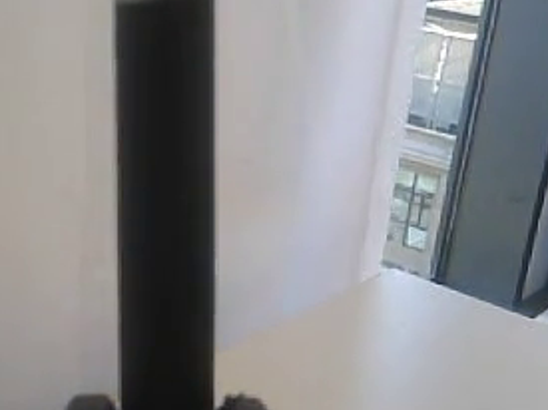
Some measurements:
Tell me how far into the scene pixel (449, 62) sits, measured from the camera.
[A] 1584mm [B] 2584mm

B

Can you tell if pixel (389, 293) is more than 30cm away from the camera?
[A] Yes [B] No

A

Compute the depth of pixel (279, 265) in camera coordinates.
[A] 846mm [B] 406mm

A

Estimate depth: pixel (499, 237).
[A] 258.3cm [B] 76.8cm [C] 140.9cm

A

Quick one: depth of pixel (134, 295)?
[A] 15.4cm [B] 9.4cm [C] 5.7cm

B

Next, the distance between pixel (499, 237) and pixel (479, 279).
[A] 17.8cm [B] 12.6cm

B

